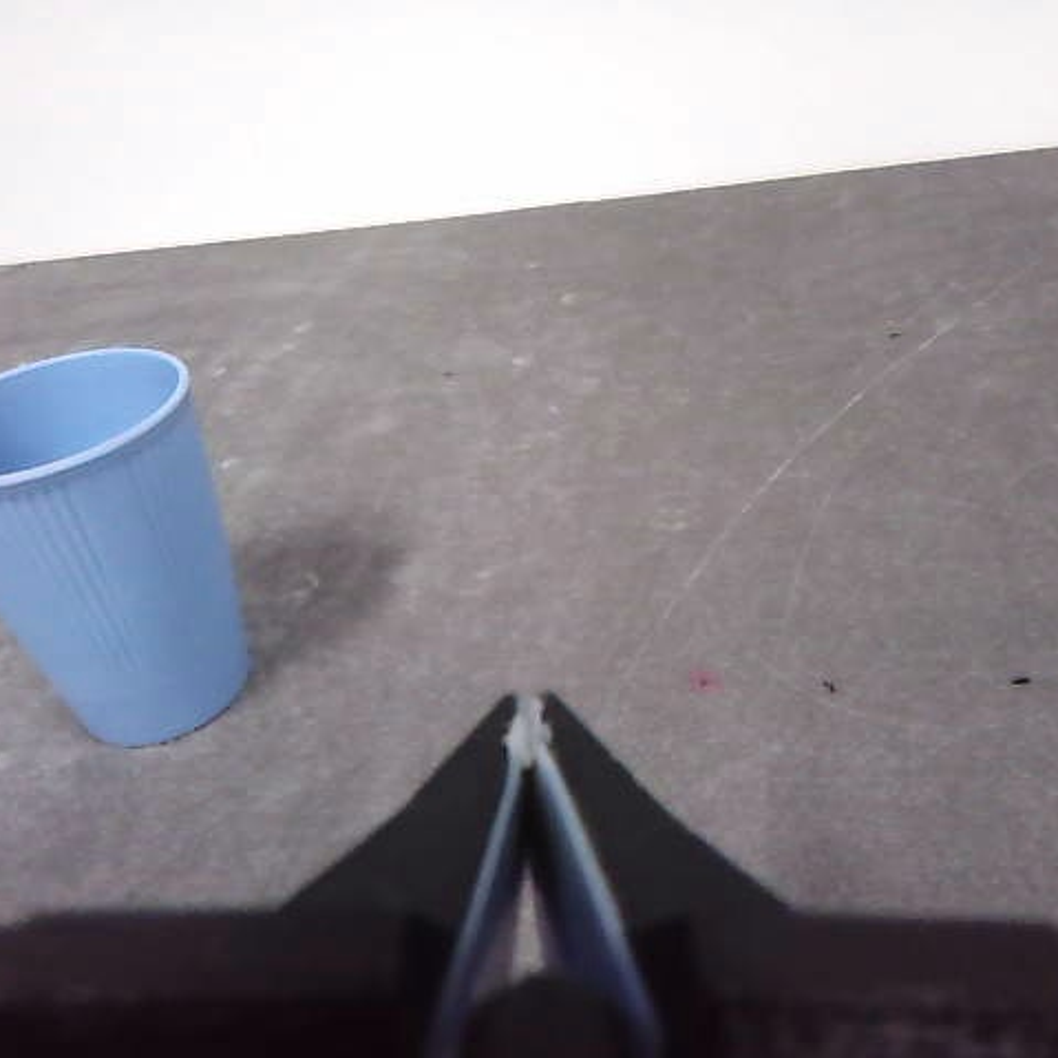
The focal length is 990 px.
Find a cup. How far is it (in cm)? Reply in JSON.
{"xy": [58, 473], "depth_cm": 24.9}
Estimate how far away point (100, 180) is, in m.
0.770
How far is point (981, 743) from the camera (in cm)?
26.7
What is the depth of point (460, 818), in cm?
9.4
